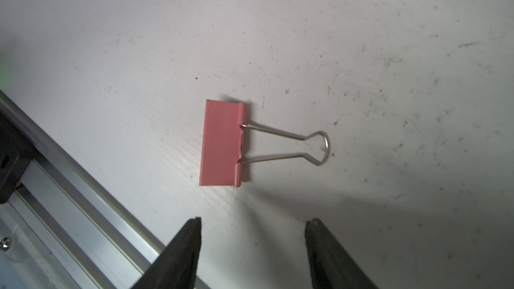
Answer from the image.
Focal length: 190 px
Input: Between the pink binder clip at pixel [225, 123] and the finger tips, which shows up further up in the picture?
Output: The pink binder clip at pixel [225, 123].
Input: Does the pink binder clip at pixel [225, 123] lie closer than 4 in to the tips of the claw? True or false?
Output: True.
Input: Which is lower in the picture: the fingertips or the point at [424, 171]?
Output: The fingertips.
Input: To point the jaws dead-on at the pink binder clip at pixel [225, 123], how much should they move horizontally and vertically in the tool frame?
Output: 0.7 in left, 1.2 in up.
